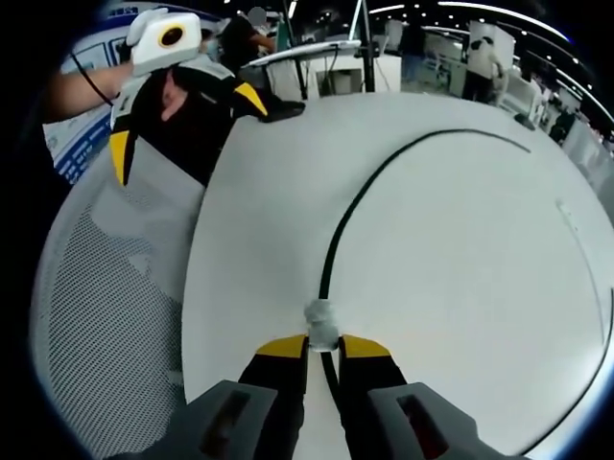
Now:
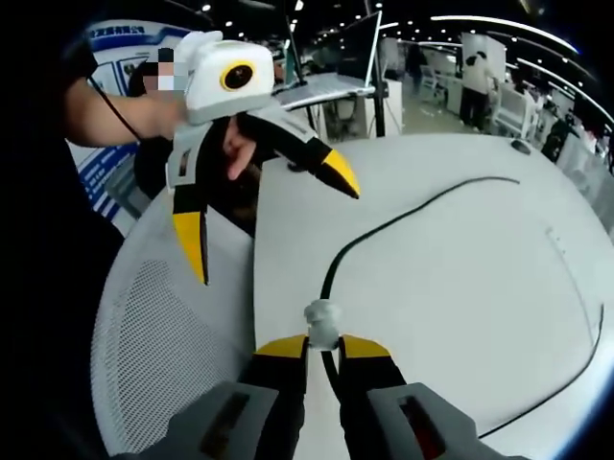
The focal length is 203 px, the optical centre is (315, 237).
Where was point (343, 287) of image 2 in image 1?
[291, 234]
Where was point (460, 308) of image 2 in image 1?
[453, 275]
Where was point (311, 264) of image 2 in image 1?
[257, 208]
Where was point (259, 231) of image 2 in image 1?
[212, 182]
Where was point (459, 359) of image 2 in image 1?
[450, 351]
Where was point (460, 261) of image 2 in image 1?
[454, 214]
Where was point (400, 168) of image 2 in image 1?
[383, 118]
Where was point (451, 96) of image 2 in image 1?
[454, 79]
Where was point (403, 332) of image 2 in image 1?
[367, 301]
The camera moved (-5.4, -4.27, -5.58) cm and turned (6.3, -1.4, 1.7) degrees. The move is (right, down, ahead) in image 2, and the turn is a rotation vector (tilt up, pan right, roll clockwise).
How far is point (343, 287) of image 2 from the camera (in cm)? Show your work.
Match in image 1: (291, 234)
Lens distortion: small
Corrected for the turn = (291, 234) rotated by (-6.3, 1.4, -1.7) degrees = (296, 257)
Disparity in x = 296 - 343 = -47 px
Pixels from centre = 296 - 315 = -19 px
Depth = (focal length × move right - pixels from centre × move ahead) / disparity = (203 × (-5.4) - (-19) × (-5.58)) / (-47) = (-1096.2 - 106.02) / (-47) = -1202.22 / (-47) = 25.6 cm
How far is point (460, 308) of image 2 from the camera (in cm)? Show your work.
Match in image 1: (453, 275)
Lens distortion: too large to triangulate
Depth by eye ≈ 19.4 cm
